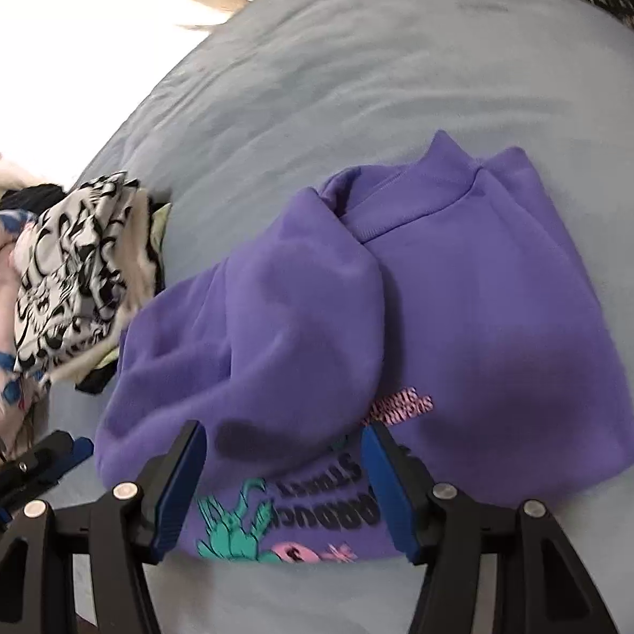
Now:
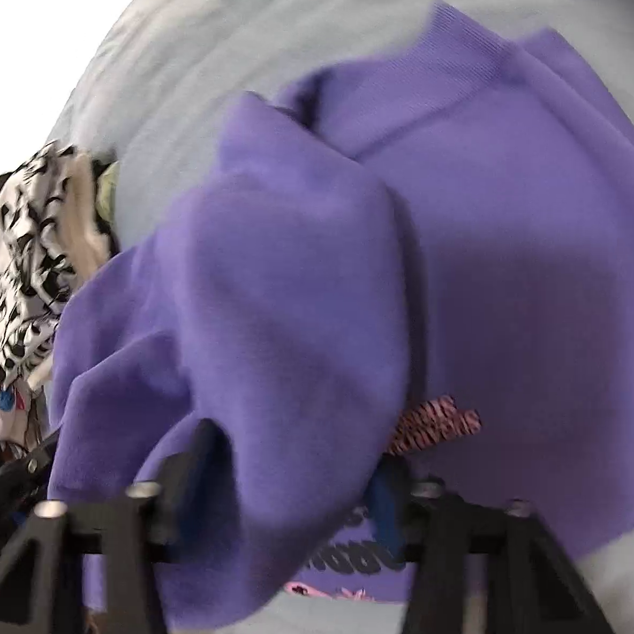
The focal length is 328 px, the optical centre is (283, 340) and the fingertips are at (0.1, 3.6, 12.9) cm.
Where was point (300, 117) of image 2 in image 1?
[334, 206]
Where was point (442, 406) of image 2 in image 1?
[408, 394]
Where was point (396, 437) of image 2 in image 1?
[376, 414]
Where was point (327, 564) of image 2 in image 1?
[319, 522]
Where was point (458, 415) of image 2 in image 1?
[418, 400]
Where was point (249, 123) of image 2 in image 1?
[307, 209]
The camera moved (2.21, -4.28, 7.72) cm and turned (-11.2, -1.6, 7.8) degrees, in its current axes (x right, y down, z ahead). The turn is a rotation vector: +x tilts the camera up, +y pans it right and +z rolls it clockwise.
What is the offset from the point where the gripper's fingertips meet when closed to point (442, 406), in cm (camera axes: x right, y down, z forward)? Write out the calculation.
Same point in image 1: (408, 394)
Lens distortion: large, but it mostly cancels out here
Corrected for the turn = (408, 394) rotated by (11.2, 1.6, -7.8) degrees = (419, 312)
Shift in y = 312 - 406 = -94 px
Pixels from centre = 312 - 340 = -28 px
Depth = (focal length * move down - pixels from centre * move ahead) / shift = (328 * (-4.28) - (-28) * 7.72) / (-94) = (-1403.84 - (-216.16)) / (-94) = -1187.68 / (-94) = 12.6 cm
Right of the camera: about 6.7 cm
Down from the camera: about 2.8 cm
Offset = (right, down, depth) - fingertips = (6.7, 2.8, 12.6) - (0.1, 3.6, 12.9) = (6.6, -0.8, -0.3) cm
Would closing now pinch that exact spot? no
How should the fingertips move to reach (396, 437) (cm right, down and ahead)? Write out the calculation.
Same point in image 1: (376, 414)
Lens distortion: small
Corrected for the turn = (376, 414) rotated by (11.2, 1.6, -7.8) degrees = (389, 336)
Shift in y = 336 - 437 = -101 px
Pixels from centre = 336 - 340 = -4 px
Depth = (focal length * move down - pixels from centre * move ahead) / shift = (328 * (-4.28) - (-4) * 7.72) / (-101) = (-1403.84 - (-30.88)) / (-101) = -1372.96 / (-101) = 13.6 cm
Right of the camera: about 5.1 cm
Down from the camera: about 4.3 cm
Offset = (right, down, depth) - fingertips = (5.1, 4.3, 13.6) - (0.1, 3.6, 12.9) = (5.0, 0.7, 0.7) cm
Would closing now pinch that exact spot? maybe
